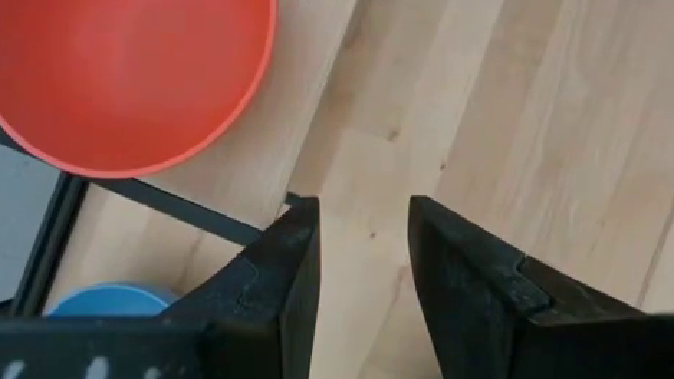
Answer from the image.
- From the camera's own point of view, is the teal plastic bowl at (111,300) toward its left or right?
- Left.
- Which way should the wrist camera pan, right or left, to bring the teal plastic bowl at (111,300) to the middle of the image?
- Left.
